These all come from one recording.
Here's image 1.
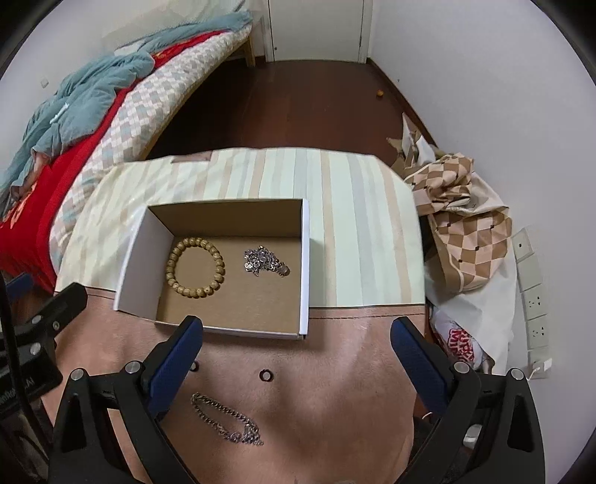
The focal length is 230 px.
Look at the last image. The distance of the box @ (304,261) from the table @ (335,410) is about fifteen centimetres.
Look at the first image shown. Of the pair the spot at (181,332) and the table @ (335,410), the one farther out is the table @ (335,410).
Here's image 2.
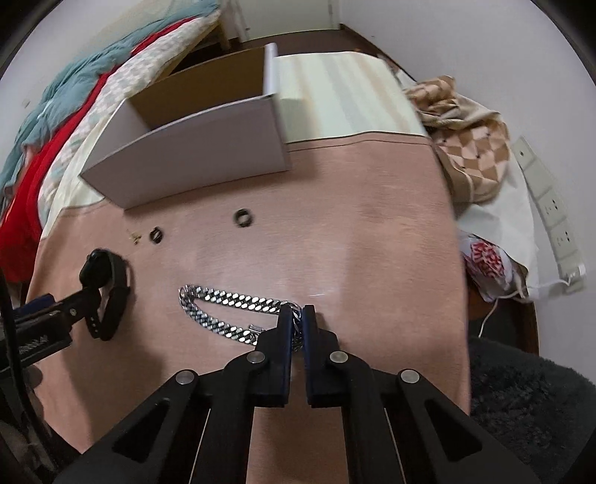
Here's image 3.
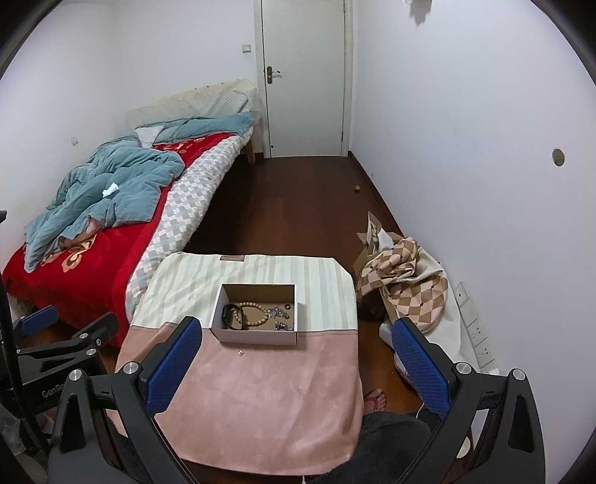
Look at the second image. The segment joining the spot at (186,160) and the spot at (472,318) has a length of seventy-one centimetres.
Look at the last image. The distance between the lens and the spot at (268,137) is two hundred twenty-four centimetres.
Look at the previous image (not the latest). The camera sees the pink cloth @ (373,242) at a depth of fifteen centimetres.
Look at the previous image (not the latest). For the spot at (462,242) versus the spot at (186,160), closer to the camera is the spot at (186,160).
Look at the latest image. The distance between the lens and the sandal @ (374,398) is sixty-nine centimetres.
